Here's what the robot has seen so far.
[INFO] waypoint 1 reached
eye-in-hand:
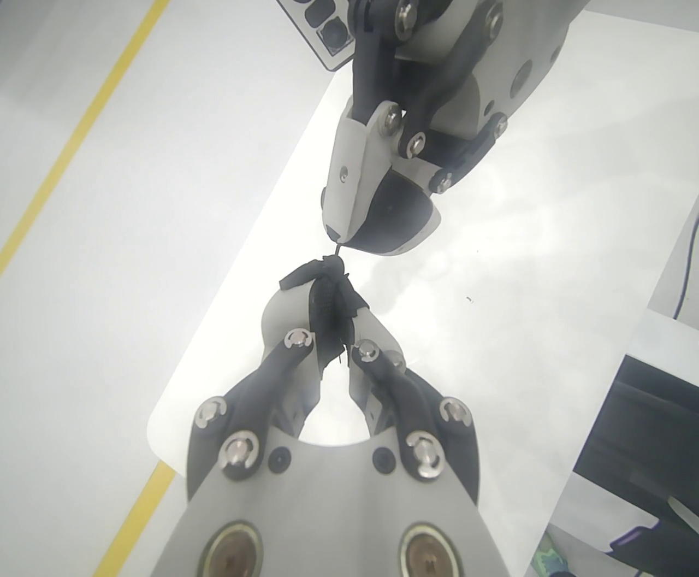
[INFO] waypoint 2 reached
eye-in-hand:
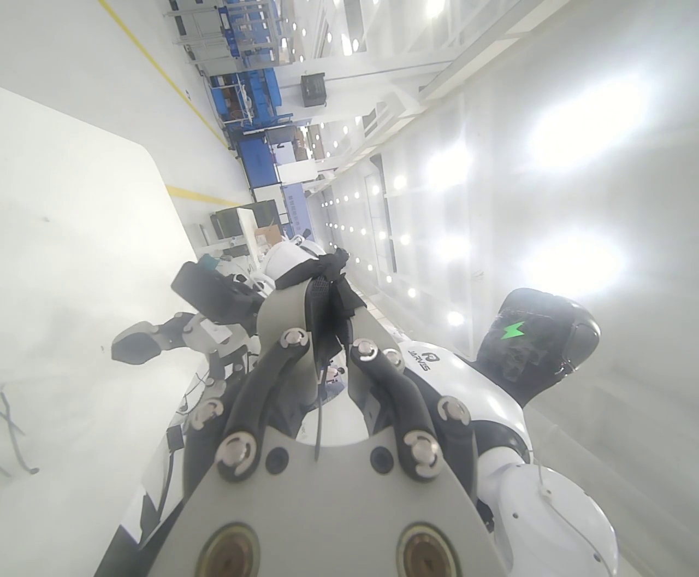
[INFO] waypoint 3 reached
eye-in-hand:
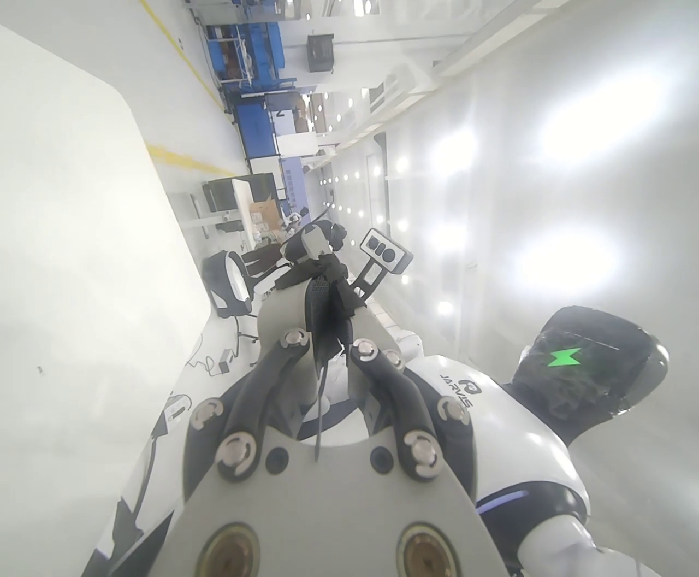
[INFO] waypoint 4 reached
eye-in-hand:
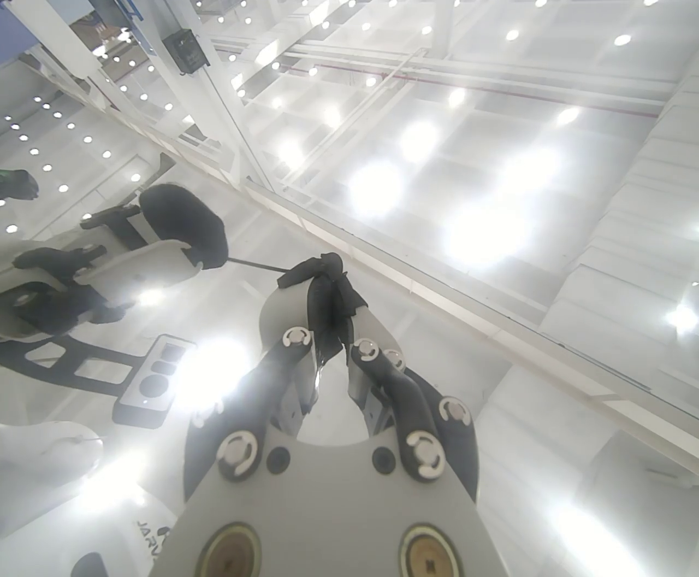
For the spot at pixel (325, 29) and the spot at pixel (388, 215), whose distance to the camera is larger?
the spot at pixel (325, 29)
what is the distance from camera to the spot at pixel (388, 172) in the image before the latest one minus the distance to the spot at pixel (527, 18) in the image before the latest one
3241 millimetres
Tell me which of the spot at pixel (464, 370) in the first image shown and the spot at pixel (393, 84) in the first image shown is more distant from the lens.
the spot at pixel (464, 370) in the first image shown
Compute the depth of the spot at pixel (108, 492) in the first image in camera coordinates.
1136 millimetres
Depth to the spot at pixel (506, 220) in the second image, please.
4169 millimetres
